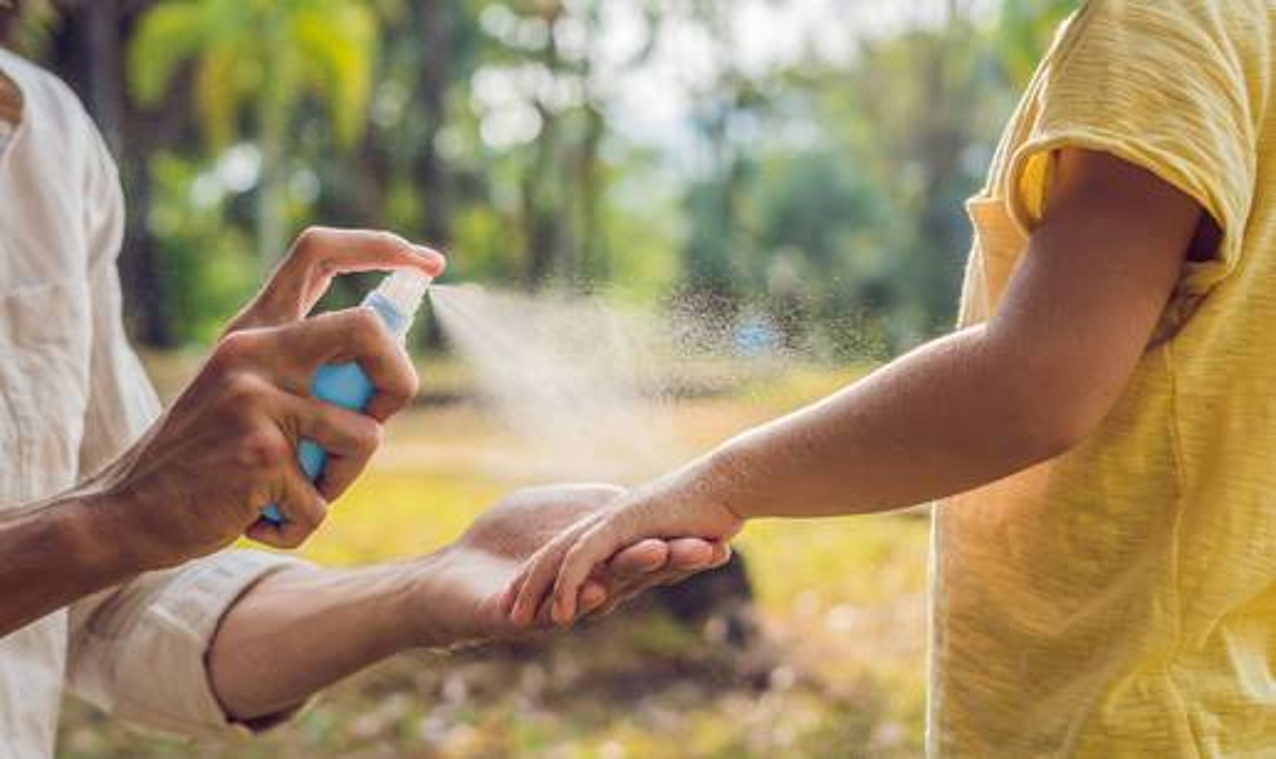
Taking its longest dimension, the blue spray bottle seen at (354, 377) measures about 12.0cm.
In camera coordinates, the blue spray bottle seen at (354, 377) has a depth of 98.2cm.
